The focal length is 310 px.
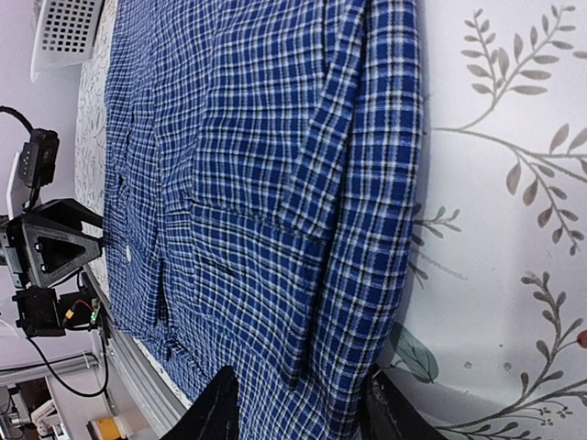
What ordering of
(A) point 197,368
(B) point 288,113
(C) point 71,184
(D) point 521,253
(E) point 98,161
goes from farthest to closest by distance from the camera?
(C) point 71,184, (E) point 98,161, (A) point 197,368, (B) point 288,113, (D) point 521,253

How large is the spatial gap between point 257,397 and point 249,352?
2.1 centimetres

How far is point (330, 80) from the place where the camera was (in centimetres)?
8.2

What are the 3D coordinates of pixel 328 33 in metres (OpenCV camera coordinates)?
(0.010, -0.054, 0.081)

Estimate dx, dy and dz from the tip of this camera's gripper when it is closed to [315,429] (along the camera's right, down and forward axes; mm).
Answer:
(6, 21, -2)

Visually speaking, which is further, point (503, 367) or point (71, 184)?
point (71, 184)

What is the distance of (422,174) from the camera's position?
0.254 feet

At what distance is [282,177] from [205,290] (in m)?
0.07

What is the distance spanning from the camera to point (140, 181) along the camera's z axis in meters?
0.18

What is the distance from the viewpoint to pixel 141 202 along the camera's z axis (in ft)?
0.58

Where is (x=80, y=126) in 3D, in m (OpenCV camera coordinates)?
(-0.410, -0.175, 0.483)

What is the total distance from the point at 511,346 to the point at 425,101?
0.224ft

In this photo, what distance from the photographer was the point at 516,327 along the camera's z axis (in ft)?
0.20

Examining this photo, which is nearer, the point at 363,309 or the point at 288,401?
the point at 363,309

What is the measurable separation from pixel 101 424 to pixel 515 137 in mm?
998

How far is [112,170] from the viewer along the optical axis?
23.6 cm

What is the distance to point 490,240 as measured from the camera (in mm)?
66

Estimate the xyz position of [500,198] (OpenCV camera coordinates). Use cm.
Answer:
(4.9, -0.5, 6.3)

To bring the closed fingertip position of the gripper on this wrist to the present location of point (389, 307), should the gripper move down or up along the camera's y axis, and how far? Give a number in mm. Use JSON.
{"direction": "up", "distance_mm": 29}

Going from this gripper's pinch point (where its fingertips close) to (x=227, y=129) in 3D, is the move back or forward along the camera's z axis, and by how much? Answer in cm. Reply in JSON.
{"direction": "forward", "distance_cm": 1.8}

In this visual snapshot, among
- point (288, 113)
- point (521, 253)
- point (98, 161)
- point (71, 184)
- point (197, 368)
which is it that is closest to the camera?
point (521, 253)

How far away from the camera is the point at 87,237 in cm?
23.4

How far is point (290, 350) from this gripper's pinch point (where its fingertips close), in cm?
1.1

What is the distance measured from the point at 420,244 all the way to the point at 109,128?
0.844ft

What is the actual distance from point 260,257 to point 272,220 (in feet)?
0.05

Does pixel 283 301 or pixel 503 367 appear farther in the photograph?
pixel 283 301

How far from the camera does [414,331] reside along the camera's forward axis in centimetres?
8.2
